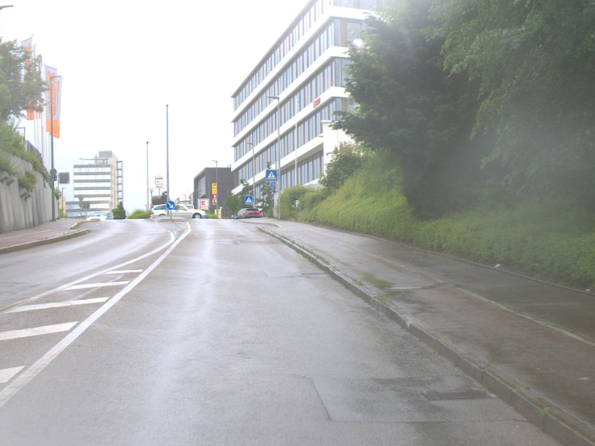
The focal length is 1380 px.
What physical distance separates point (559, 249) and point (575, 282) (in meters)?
1.51

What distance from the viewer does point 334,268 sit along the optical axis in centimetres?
2917

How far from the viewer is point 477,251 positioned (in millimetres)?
29086

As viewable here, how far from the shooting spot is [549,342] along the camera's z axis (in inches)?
519

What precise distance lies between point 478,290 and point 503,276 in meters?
2.77

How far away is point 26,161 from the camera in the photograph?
56.3 m

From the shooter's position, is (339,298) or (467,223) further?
(467,223)

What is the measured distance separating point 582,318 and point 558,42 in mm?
9434

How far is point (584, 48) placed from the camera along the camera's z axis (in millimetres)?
21611

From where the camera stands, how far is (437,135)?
3663cm

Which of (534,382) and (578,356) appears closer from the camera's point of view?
(534,382)

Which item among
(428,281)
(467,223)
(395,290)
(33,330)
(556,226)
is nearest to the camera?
(33,330)

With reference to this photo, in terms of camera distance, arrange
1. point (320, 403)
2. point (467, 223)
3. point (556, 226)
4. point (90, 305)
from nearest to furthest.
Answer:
1. point (320, 403)
2. point (90, 305)
3. point (556, 226)
4. point (467, 223)

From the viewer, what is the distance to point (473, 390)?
10950 millimetres

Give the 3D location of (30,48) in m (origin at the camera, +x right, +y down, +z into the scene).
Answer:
(-13.34, -8.68, 68.77)

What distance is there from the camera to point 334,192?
75.9m

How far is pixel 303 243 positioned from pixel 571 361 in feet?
101

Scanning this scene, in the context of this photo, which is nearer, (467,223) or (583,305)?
(583,305)

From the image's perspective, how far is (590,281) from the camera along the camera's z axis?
20.2 meters

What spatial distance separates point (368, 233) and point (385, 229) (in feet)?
8.09

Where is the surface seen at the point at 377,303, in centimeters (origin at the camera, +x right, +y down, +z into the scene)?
(114, 114, 1967)

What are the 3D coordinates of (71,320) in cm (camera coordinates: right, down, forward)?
(-271, 116, 1651)

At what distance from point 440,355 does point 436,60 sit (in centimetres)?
2530
